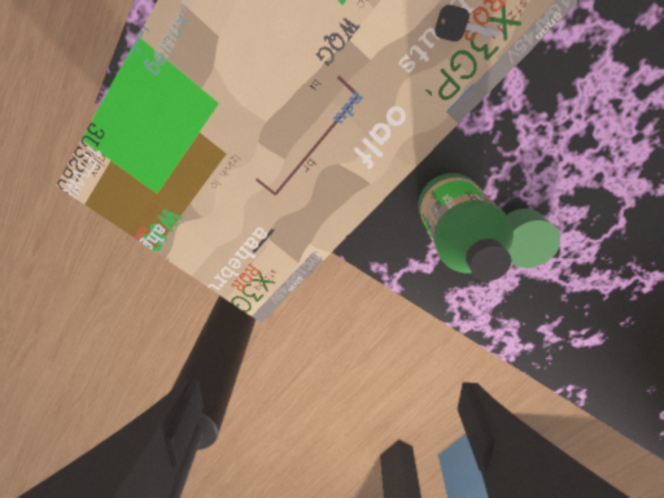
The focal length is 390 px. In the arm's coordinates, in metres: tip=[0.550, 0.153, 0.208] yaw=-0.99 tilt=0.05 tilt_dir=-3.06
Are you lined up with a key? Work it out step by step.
Key: at (458, 25)
Where the gripper would land: (339, 168)
Gap right in the image ≈ 0.099 m
Gap up in the image ≈ 0.127 m
Image right, in the arm's axes = (cos(yaw), sin(yaw)) = (cos(-0.99), sin(-0.99)) = (0.549, -0.836)
Image up, in the arm's axes = (-sin(yaw), cos(yaw)) = (0.836, 0.549)
Move = gap right × image right + gap up × image up = 0.099 × (0.549, -0.836) + 0.127 × (0.836, 0.549) = (0.161, -0.013) m
Goal = tip + move = (0.550, 0.153) + (0.161, -0.013) = (0.711, 0.140) m
Distance to move = √(0.161² + (-0.013)²) = 0.162 m
Lined up (within 0.02 m)? 0.162 ≥ 0.02, so no
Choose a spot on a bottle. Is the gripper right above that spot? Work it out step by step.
Bottle: at (466, 227)
Where the gripper would land: (339, 168)
Gap right in the image ≈ 0.102 m
Gap up in the image ≈ -0.016 m
Image right, in the arm's axes = (cos(yaw), sin(yaw)) = (cos(-0.99), sin(-0.99)) = (0.549, -0.836)
Image up, in the arm's axes = (-sin(yaw), cos(yaw)) = (0.836, 0.549)
Move = gap right × image right + gap up × image up = 0.102 × (0.549, -0.836) + (-0.016) × (0.836, 0.549) = (0.043, -0.094) m
Goal = tip + move = (0.550, 0.153) + (0.043, -0.094) = (0.593, 0.059) m
Distance to move = √(0.043² + (-0.094)²) = 0.103 m
Lined up (within 0.02 m)? 0.103 ≥ 0.02, so no
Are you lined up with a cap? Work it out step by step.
Cap: at (532, 239)
Where the gripper would land: (339, 168)
Gap right in the image ≈ 0.194 m
Gap up in the image ≈ -0.059 m
Image right, in the arm's axes = (cos(yaw), sin(yaw)) = (cos(-0.99), sin(-0.99)) = (0.549, -0.836)
Image up, in the arm's axes = (-sin(yaw), cos(yaw)) = (0.836, 0.549)
Move = gap right × image right + gap up × image up = 0.194 × (0.549, -0.836) + (-0.059) × (0.836, 0.549) = (0.057, -0.195) m
Goal = tip + move = (0.550, 0.153) + (0.057, -0.195) = (0.607, -0.042) m
Distance to move = √(0.057² + (-0.195)²) = 0.203 m
Lined up (within 0.02 m)? 0.203 ≥ 0.02, so no
